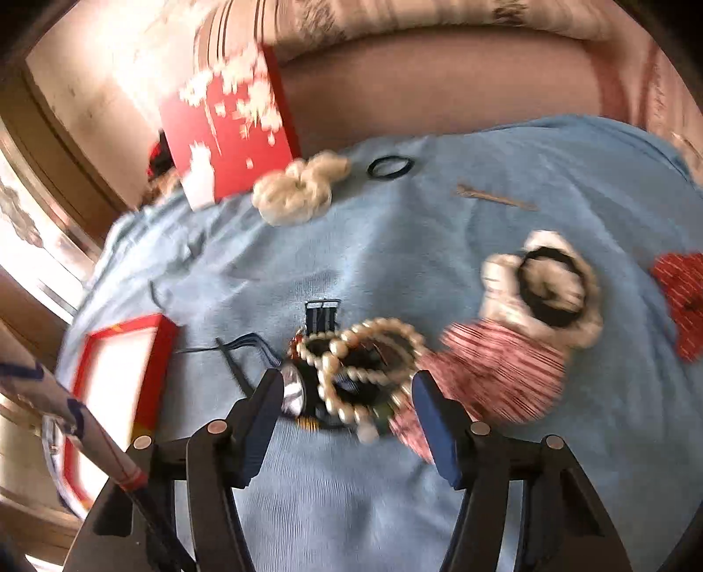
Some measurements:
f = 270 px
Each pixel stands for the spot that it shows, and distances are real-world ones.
**Question:** For the log: distance between the spot at [377, 313] and the spot at [405, 181]?
**Answer:** 6.3 in

**Question:** Let me know the depth of the spot at [263, 483].
**Answer:** 5.7 in

**Question:** how far apart the spot at [189, 236] and the spot at [537, 307]
**Answer:** 17.7 in

**Question:** Distance, the spot at [204, 152] to the spot at [242, 393]?
**Answer:** 15.0 in

